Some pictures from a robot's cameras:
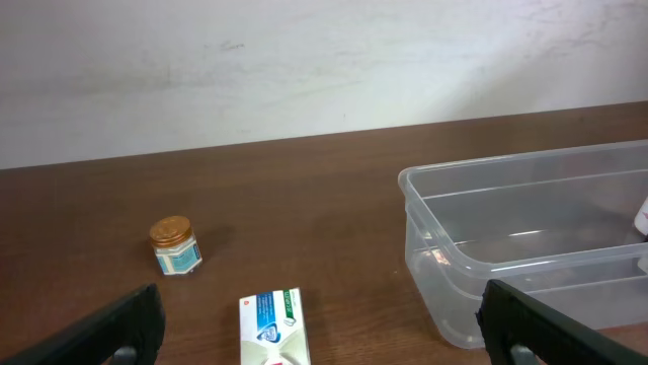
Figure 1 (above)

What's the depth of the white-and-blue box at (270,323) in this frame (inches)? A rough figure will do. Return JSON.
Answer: {"estimate_in": 10}
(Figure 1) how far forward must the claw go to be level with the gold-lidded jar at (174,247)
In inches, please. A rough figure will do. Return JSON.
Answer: {"estimate_in": 7}
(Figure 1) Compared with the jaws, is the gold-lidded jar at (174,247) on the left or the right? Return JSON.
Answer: {"estimate": "left"}
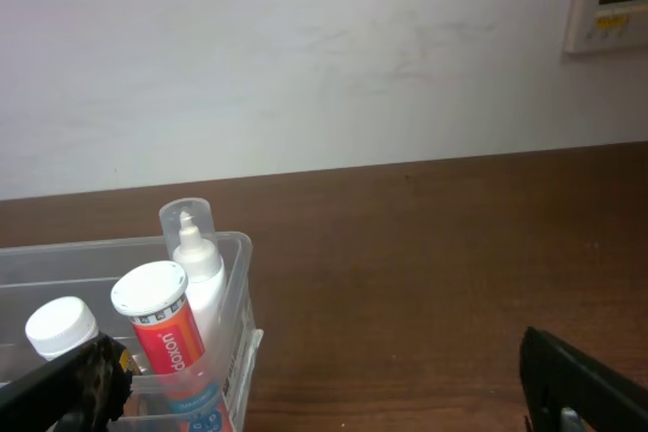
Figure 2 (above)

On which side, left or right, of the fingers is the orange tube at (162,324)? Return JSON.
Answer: {"estimate": "left"}
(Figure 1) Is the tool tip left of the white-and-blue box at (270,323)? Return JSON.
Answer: {"estimate": false}
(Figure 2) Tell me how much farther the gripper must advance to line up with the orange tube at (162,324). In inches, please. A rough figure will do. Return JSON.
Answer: {"estimate_in": 3}
